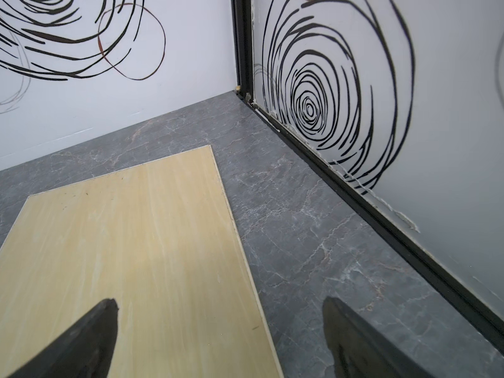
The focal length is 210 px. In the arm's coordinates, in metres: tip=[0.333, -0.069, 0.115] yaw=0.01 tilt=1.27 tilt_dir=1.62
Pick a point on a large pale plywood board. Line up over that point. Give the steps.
Large pale plywood board: pixel (131, 235)
Spot straight below the gripper: (238, 356)
Gap right in the image ≈ -0.124 m
Gap up in the image ≈ 0.113 m
Image right, in the arm's axes = (cos(yaw), sin(yaw)) = (cos(0.01), sin(0.01)) = (1.000, 0.010)
Image up, in the arm's axes = (-sin(yaw), cos(yaw)) = (-0.010, 1.000)
Move = gap right × image right + gap up × image up = -0.124 × (1.000, 0.010) + 0.113 × (-0.010, 1.000) = (-0.125, 0.112) m
Goal = tip + move = (0.333, -0.069) + (-0.125, 0.112) = (0.208, 0.043) m
Length of the move = √((-0.125)² + 0.112²) = 0.168 m
Lined up before moving (within 0.02 m)? 0.168 ≥ 0.02, so no
